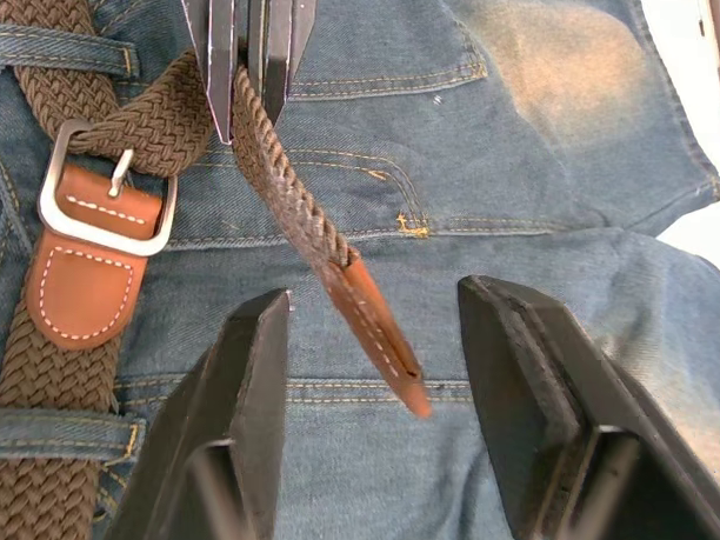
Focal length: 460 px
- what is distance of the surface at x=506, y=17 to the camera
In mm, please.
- Around 304mm.
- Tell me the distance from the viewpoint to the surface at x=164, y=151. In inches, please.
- Estimated at 6.5in.
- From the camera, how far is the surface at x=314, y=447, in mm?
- I'd say 190mm.
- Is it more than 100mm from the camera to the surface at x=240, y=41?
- Yes
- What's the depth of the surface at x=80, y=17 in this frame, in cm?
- I'd estimate 16.9cm.
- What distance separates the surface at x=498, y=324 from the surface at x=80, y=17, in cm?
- Looks like 18.8cm.
